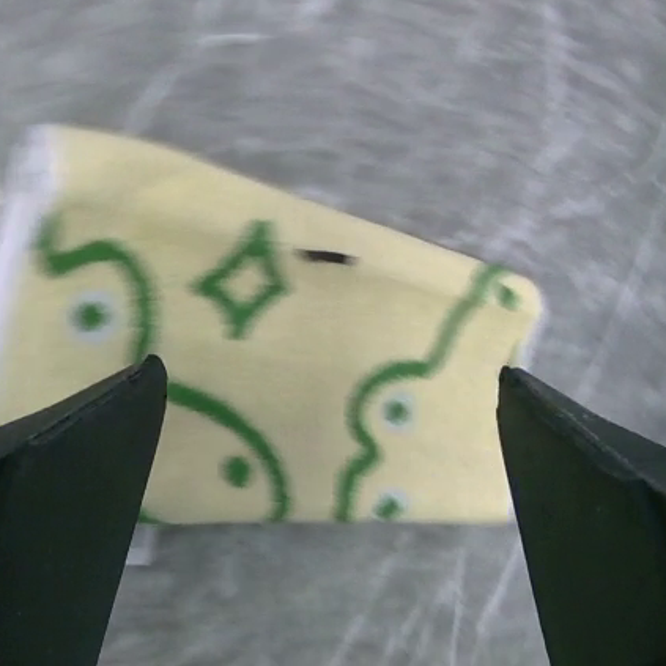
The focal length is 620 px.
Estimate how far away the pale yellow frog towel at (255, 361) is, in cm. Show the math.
True size ≈ 13.4 cm
Opposite edges: (205, 522), (305, 202)
Size in pixels = √((305 - 205)² + (522 - 202)²) = 335 px
Depth = focal length · true size / size in pixels = 620 · 13.4 / 335 = 24.8 cm
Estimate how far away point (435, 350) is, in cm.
29.3
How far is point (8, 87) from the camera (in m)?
0.21
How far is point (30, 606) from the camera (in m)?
0.09
